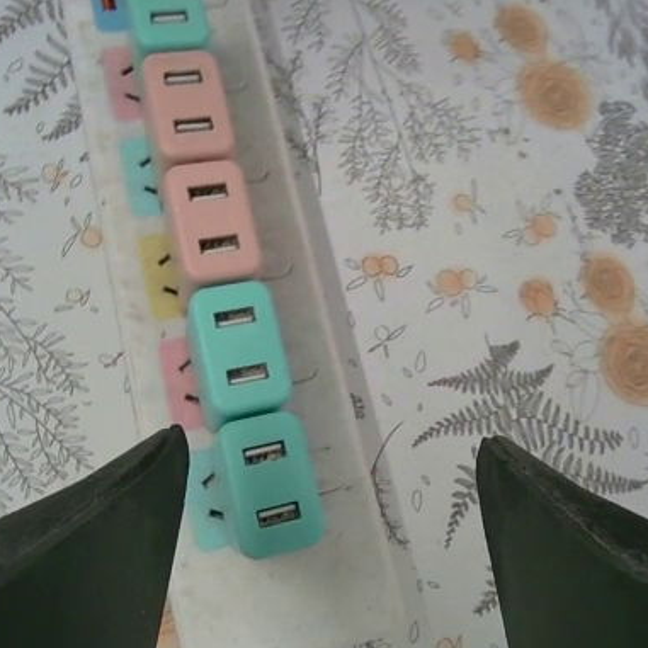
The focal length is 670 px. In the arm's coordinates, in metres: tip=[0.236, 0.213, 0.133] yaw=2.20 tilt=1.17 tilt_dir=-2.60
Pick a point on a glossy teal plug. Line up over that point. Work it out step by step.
Glossy teal plug: pixel (254, 494)
Where the gripper would land: (296, 476)
Error right in the picture: about -0.012 m
Error up in the picture: about -0.006 m
Picture right, in the arm's axes = (cos(yaw), sin(yaw)) = (cos(2.20), sin(2.20)) = (-0.589, 0.808)
Picture up, in the arm's axes = (-sin(yaw), cos(yaw)) = (-0.808, -0.589)
Move = error right * picture right + error up * picture up = -0.012 * (-0.589, 0.808) + (-0.006) * (-0.808, -0.589) = (0.012, -0.006) m
New position = tip + move = (0.236, 0.213) + (0.012, -0.006) = (0.248, 0.207) m
Distance to move = sqrt(0.012^2 + (-0.006)^2) = 0.013 m
Lined up to begin with (within 0.02 m)? 0.013 < 0.02, so yes
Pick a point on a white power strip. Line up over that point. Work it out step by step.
White power strip: pixel (254, 619)
Where the gripper would land: (296, 476)
Error right in the picture: about -0.005 m
Error up in the picture: about -0.043 m
Picture right, in the arm's axes = (cos(yaw), sin(yaw)) = (cos(2.20), sin(2.20)) = (-0.589, 0.808)
Picture up, in the arm's axes = (-sin(yaw), cos(yaw)) = (-0.808, -0.589)
Move = error right * picture right + error up * picture up = -0.005 * (-0.589, 0.808) + (-0.043) * (-0.808, -0.589) = (0.038, 0.021) m
New position = tip + move = (0.236, 0.213) + (0.038, 0.021) = (0.274, 0.234) m
Distance to move = sqrt(0.038^2 + 0.021^2) = 0.043 m
Lined up to begin with (within 0.02 m)? 0.043 >= 0.02, so no
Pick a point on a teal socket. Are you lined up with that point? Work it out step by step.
Teal socket: pixel (235, 335)
Where the gripper would land: (296, 476)
Error right in the picture: about -0.019 m
Error up in the picture: about 0.041 m
Picture right, in the arm's axes = (cos(yaw), sin(yaw)) = (cos(2.20), sin(2.20)) = (-0.589, 0.808)
Picture up, in the arm's axes = (-sin(yaw), cos(yaw)) = (-0.808, -0.589)
Move = error right * picture right + error up * picture up = -0.019 * (-0.589, 0.808) + 0.041 * (-0.808, -0.589) = (-0.022, -0.040) m
New position = tip + move = (0.236, 0.213) + (-0.022, -0.040) = (0.214, 0.173) m
Distance to move = sqrt((-0.022)^2 + (-0.040)^2) = 0.046 m
Lined up (within 0.02 m)? 0.046 >= 0.02, so no
